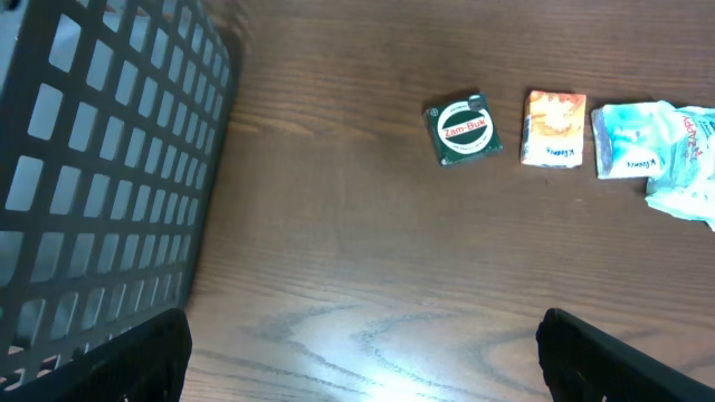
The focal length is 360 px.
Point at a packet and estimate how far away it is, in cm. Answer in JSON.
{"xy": [552, 145], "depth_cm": 36.2}
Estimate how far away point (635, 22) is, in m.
0.401
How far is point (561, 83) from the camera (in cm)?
39.8
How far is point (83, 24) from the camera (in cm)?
18.3
